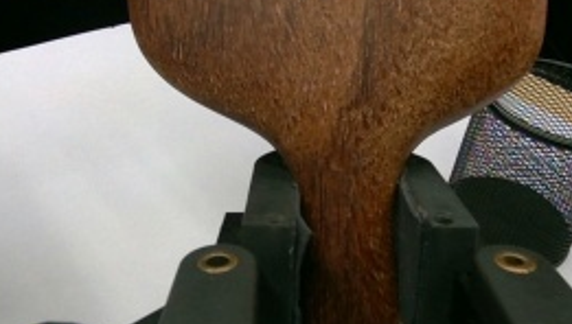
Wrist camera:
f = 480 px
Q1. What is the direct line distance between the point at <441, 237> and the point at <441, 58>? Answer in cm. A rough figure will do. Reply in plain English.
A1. In the real scene, the point at <441, 237> and the point at <441, 58> are separated by 3 cm, point to point.

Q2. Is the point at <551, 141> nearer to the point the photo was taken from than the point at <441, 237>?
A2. no

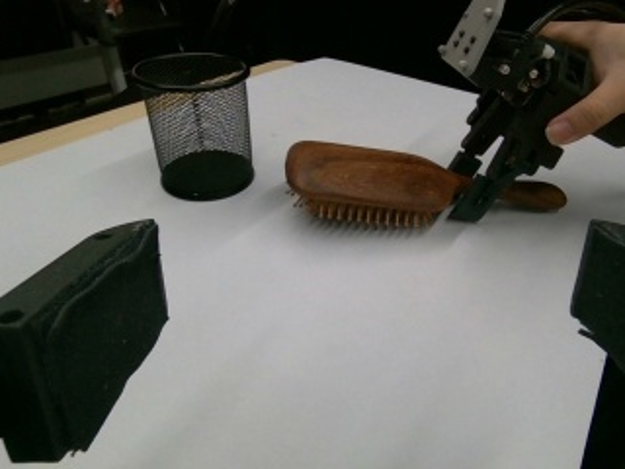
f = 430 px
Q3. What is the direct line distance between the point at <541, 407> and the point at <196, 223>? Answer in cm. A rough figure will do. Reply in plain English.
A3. In the real scene, the point at <541, 407> and the point at <196, 223> are separated by 27 cm, point to point.

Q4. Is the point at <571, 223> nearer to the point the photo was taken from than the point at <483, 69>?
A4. no

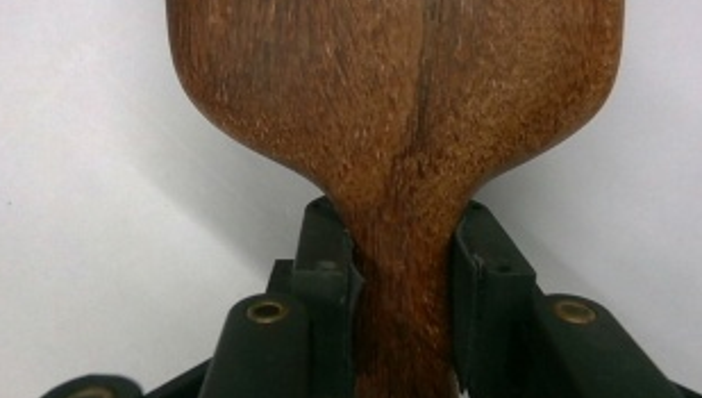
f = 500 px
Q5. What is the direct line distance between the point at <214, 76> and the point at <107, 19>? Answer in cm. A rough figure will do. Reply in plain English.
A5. In the real scene, the point at <214, 76> and the point at <107, 19> are separated by 7 cm, point to point.

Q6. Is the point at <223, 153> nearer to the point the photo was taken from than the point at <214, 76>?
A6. no

